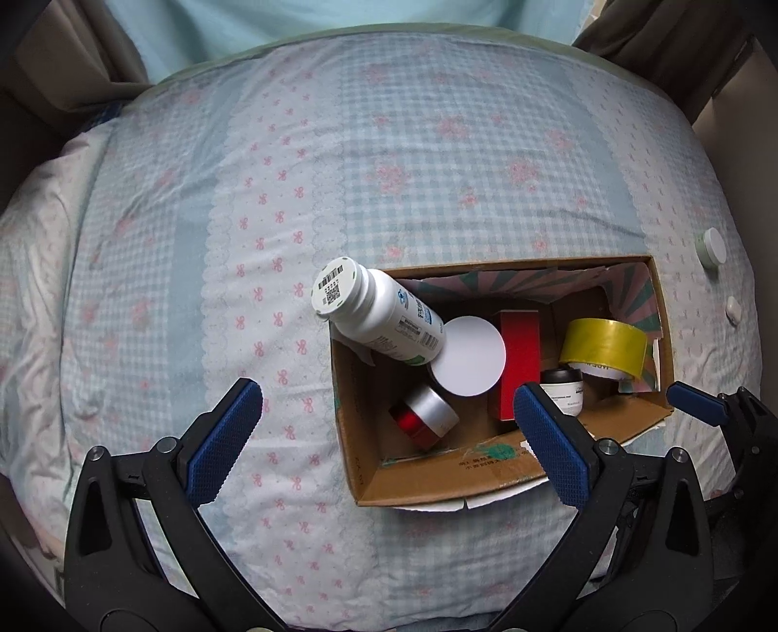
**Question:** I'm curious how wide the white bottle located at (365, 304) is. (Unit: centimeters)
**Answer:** About 4.5 cm

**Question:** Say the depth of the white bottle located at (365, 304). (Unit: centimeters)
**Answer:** About 17.5 cm

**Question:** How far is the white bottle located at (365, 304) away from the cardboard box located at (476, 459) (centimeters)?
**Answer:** About 17.2 cm

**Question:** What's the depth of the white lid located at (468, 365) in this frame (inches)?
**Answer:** About 9.4 in

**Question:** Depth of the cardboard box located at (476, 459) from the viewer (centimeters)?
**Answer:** About 22.5 cm

